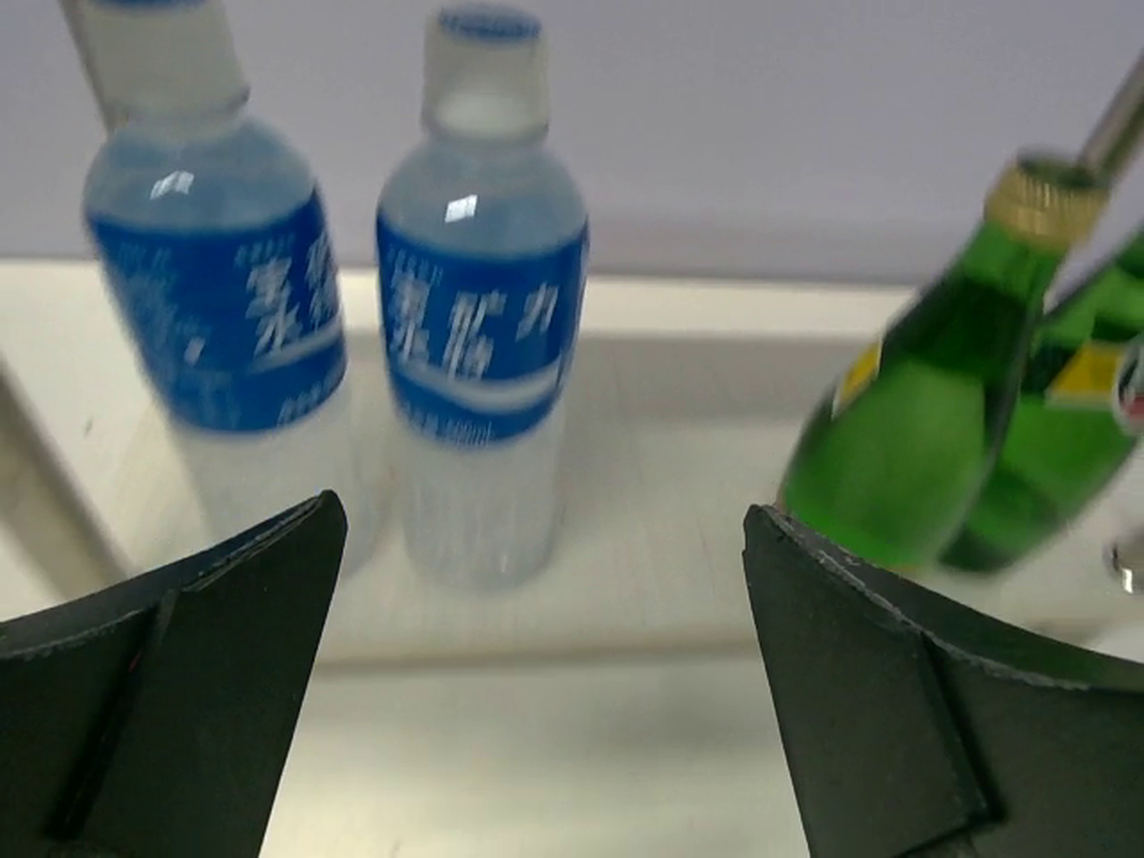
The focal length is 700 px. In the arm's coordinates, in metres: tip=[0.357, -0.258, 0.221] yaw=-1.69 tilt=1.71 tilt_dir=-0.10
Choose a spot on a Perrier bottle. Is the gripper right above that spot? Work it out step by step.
Perrier bottle: pixel (900, 445)
Spot straight below the gripper: (491, 840)
Error right in the image ≈ 0.122 m
Error up in the image ≈ 0.075 m
Image right, in the arm's axes = (cos(yaw), sin(yaw)) = (cos(-1.69), sin(-1.69)) = (-0.119, -0.993)
Image up, in the arm's axes = (-sin(yaw), cos(yaw)) = (0.993, -0.119)
Move = error right · image right + error up · image up = 0.122 · (-0.119, -0.993) + 0.075 · (0.993, -0.119) = (0.060, -0.130) m
Goal = tip + move = (0.357, -0.258) + (0.060, -0.130) = (0.417, -0.388) m
Length of the move = √(0.060² + (-0.130)²) = 0.143 m
Lined up (within 0.02 m)? 0.143 ≥ 0.02, so no
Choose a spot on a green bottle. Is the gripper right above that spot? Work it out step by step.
Green bottle: pixel (1075, 429)
Spot straight below the gripper: (491, 840)
Error right in the image ≈ 0.194 m
Error up in the image ≈ 0.091 m
Image right, in the arm's axes = (cos(yaw), sin(yaw)) = (cos(-1.69), sin(-1.69)) = (-0.119, -0.993)
Image up, in the arm's axes = (-sin(yaw), cos(yaw)) = (0.993, -0.119)
Move = error right · image right + error up · image up = 0.194 · (-0.119, -0.993) + 0.091 · (0.993, -0.119) = (0.067, -0.203) m
Goal = tip + move = (0.357, -0.258) + (0.067, -0.203) = (0.424, -0.461) m
Length of the move = √(0.067² + (-0.203)²) = 0.214 m
Lined up (within 0.02 m)? 0.214 ≥ 0.02, so no
